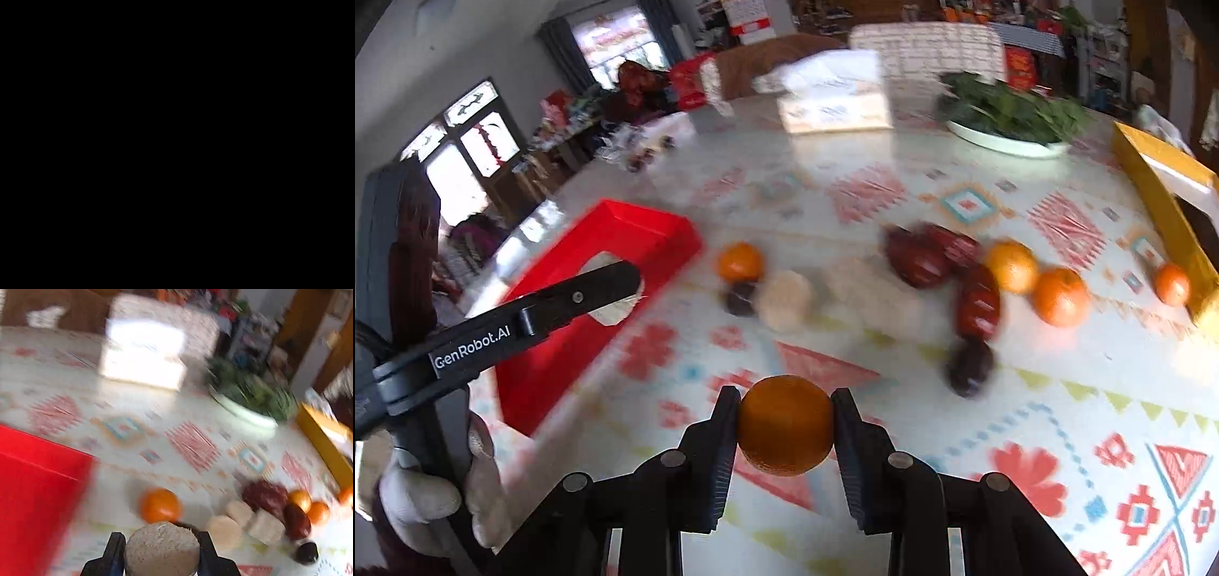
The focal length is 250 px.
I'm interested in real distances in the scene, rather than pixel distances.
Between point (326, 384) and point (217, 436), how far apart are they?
2711 mm

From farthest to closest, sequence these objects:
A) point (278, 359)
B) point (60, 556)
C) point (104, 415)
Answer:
point (278, 359)
point (104, 415)
point (60, 556)

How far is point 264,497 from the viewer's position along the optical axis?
0.239m

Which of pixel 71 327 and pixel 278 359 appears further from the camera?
pixel 278 359

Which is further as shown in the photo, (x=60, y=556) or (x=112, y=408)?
(x=112, y=408)

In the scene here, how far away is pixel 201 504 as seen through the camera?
238mm

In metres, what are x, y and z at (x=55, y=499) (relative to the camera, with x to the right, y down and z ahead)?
(-0.102, 0.054, 0.183)

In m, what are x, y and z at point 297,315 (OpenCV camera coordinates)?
(1.910, -1.936, 3.249)

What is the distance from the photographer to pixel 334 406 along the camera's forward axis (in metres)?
1.639

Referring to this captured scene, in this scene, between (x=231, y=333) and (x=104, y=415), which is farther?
(x=231, y=333)

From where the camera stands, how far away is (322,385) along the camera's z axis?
8.103 ft

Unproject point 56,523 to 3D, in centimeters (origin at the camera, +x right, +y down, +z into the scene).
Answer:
(-9.4, 6.8, 16.5)

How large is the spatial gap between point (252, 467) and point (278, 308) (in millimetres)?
4448

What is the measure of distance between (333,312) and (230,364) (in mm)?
3051

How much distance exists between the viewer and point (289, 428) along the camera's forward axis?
1.662 feet

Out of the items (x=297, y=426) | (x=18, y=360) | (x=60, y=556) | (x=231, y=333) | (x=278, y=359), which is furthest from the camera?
(x=231, y=333)

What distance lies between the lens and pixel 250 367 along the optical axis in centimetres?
375.5

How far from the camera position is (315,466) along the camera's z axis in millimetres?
413

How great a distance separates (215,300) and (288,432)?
275.7 cm

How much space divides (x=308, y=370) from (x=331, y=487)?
295.2 centimetres

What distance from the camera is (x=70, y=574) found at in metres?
0.139

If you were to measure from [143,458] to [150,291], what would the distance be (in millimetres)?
2739

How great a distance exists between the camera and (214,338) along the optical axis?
36.71 inches
